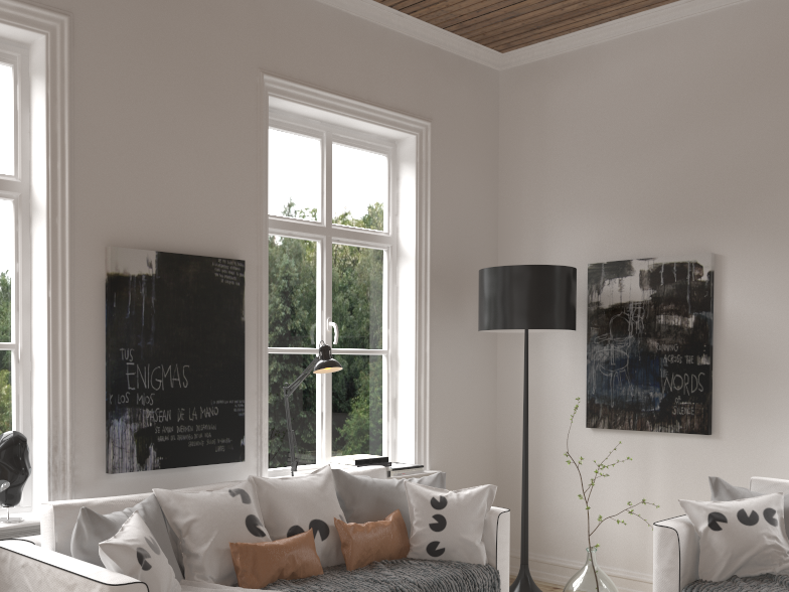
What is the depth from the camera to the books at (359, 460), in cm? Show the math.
Opposite edges: (330, 460), (389, 460)
True size across the view ≈ 30.7 cm
Apparent size = 389 − 330 = 59 px
Focal length ≈ 890 px
Depth = focal length × true size ÷ apparent size = 890 × 30.7 ÷ 59 = 463.1 cm
